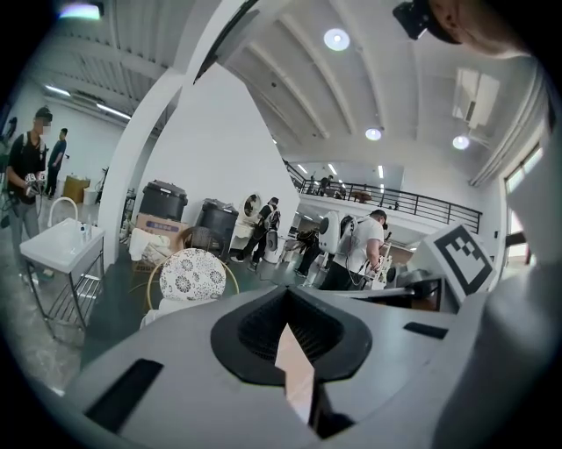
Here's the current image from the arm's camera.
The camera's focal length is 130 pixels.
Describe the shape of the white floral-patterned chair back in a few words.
Round, like a disc
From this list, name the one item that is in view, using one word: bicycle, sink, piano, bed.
Sink
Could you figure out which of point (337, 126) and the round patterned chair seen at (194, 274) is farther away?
Point (337, 126).
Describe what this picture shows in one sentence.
A fisheye view from a gripper shows a large white-walled room with several people standing around, a white sink on a metal stand, dark bins, a patterned chair and a railed upper level.
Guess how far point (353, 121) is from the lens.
4.25 m.
